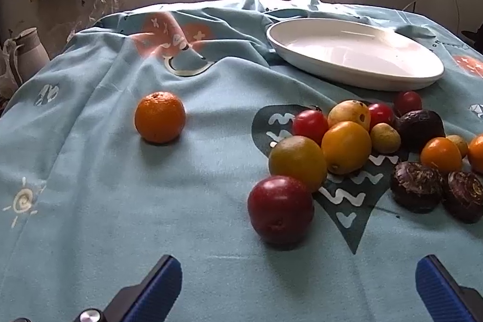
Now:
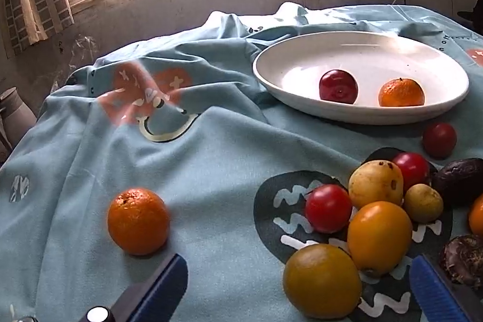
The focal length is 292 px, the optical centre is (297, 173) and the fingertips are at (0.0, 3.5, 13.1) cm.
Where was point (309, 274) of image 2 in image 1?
[290, 150]
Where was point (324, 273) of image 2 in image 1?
[301, 151]
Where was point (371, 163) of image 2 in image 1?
[347, 101]
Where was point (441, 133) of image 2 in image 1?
[409, 99]
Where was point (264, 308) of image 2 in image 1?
[249, 182]
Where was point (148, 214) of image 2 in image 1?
[171, 107]
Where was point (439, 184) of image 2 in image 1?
[398, 126]
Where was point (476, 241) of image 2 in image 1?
[422, 166]
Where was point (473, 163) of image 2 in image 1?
[427, 113]
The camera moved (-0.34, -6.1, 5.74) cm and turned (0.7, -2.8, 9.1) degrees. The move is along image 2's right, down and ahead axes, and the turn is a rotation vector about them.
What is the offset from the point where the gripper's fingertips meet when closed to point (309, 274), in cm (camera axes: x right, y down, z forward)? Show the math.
In image 1: (290, 150)
Lens distortion: small
Without the rotation = (290, 150) rotated by (-0.7, 2.8, -9.1) degrees = (301, 154)
Disparity in y = 154 − 274 = -120 px
Pixels from centre = 154 − 173 = -19 px
Depth = (focal length × move down − pixels from centre × move ahead) ÷ disparity = (292 × (-6.1) − (-19) × 5.74) ÷ (-120) = (-1781.2 − (-109.06)) ÷ (-120) = -1672.14 ÷ (-120) = 13.9 cm
Right of the camera ≈ 0.6 cm
Down from the camera ≈ 5.0 cm
From the fingertips = (right, down, depth) − fingertips = (0.6, 5.0, 13.9) − (0.0, 3.5, 13.1) = (0.6, 1.5, 0.8) cm
Between the fingers? maybe
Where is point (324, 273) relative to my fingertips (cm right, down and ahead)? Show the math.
In image 1: (301, 151)
Lens distortion: small
Without the rotation = (301, 151) rotated by (-0.7, 2.8, -9.1) degrees = (312, 153)
Disparity in y = 153 − 273 = -120 px
Pixels from centre = 153 − 173 = -20 px
Depth = (focal length × move down − pixels from centre × move ahead) ÷ disparity = (292 × (-6.1) − (-20) × 5.74) ÷ (-120) = (-1781.2 − (-114.8)) ÷ (-120) = -1666.4 ÷ (-120) = 13.9 cm
Right of the camera ≈ 1.3 cm
Down from the camera ≈ 4.9 cm
From the fingertips = (right, down, depth) − fingertips = (1.3, 4.9, 13.9) − (0.0, 3.5, 13.1) = (1.3, 1.4, 0.8) cm
Between the fingers? maybe
